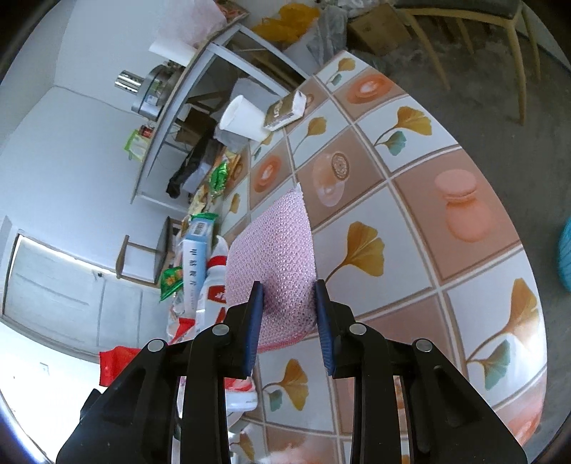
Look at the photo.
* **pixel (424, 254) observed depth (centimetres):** 14.1
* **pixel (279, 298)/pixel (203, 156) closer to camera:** pixel (279, 298)
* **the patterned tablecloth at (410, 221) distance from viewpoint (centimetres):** 15.6
